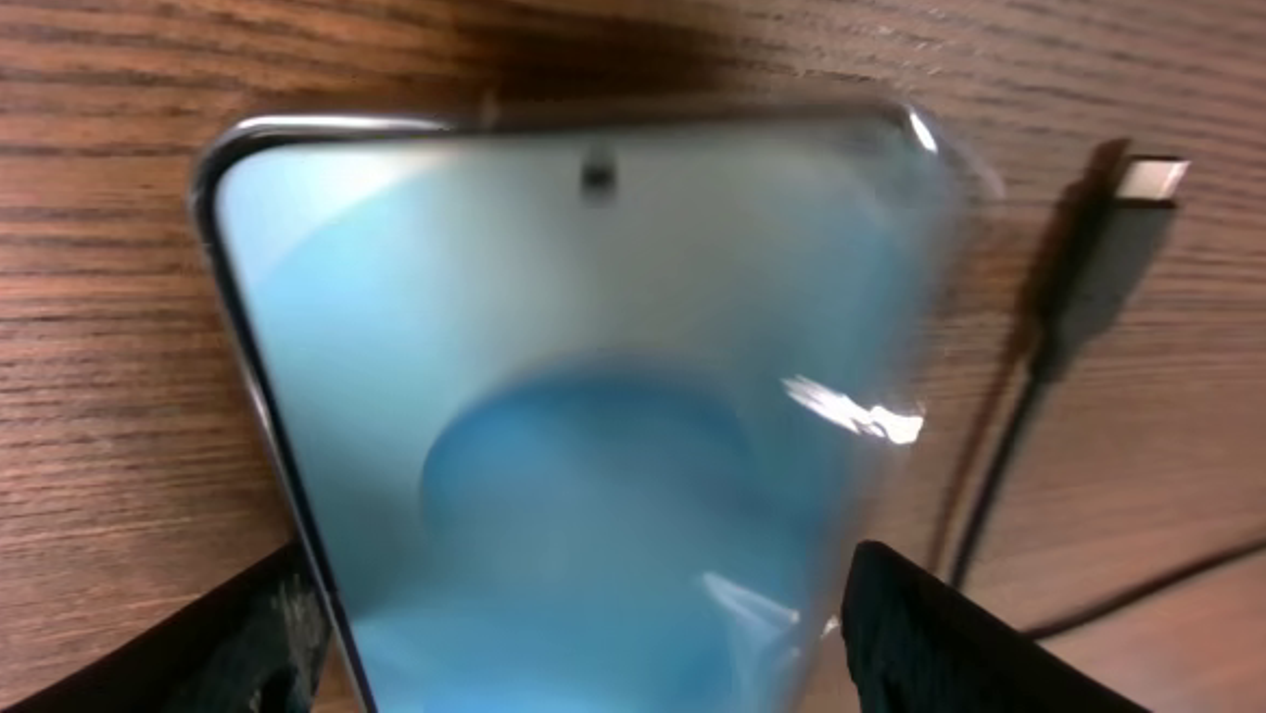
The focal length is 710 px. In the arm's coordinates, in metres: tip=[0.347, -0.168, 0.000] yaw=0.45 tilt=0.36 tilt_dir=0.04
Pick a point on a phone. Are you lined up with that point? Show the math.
Phone: pixel (598, 385)
Where the gripper would land: (591, 573)
Gap right in the image ≈ 0.001 m
Gap up in the image ≈ 0.033 m
Image right, in the arm's axes = (cos(yaw), sin(yaw)) = (cos(0.45), sin(0.45)) = (0.900, 0.435)
Image up, in the arm's axes = (-sin(yaw), cos(yaw)) = (-0.435, 0.900)
Move = gap right × image right + gap up × image up = 0.001 × (0.900, 0.435) + 0.033 × (-0.435, 0.900) = (-0.013, 0.030) m
Goal = tip + move = (0.347, -0.168) + (-0.013, 0.030) = (0.334, -0.138) m
Length of the move = √((-0.013)² + 0.030²) = 0.033 m
Lined up (within 0.02 m)? 0.033 ≥ 0.02, so no
